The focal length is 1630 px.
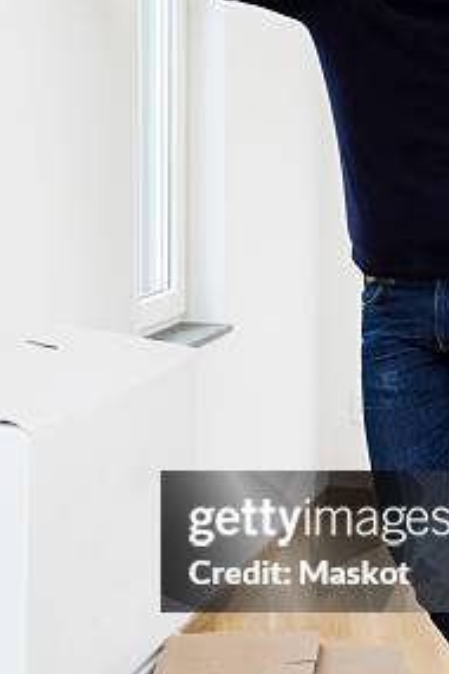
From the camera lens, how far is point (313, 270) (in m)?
4.73

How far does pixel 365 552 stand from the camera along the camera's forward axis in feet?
14.7

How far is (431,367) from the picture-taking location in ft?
8.14

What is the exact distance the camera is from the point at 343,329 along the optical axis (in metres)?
4.84

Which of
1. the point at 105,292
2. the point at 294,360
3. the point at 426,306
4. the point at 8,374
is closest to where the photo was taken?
the point at 8,374

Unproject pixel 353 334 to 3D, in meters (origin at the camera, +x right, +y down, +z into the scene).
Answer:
(0.38, -0.01, 4.85)

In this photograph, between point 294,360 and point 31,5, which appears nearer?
point 31,5

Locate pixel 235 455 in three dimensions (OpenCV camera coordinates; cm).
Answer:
(3, 28, 389)

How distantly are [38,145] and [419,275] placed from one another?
65 centimetres

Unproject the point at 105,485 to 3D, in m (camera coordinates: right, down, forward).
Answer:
(-0.14, 0.17, 1.90)

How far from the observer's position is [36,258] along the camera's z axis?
8.53 feet

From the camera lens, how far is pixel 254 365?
13.3ft

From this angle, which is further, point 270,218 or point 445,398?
point 270,218

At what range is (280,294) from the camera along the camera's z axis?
169 inches

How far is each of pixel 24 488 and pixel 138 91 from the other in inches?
69.0

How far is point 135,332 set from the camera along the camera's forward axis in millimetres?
3147

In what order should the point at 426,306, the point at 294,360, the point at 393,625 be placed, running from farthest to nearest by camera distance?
the point at 294,360 > the point at 393,625 > the point at 426,306

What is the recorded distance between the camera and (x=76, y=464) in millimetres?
1802

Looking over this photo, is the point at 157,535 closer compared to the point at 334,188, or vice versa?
the point at 157,535

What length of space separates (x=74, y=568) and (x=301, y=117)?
2807 mm

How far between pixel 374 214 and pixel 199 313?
1.29 metres

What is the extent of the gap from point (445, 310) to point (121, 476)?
2.22 ft

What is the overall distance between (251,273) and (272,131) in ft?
1.31
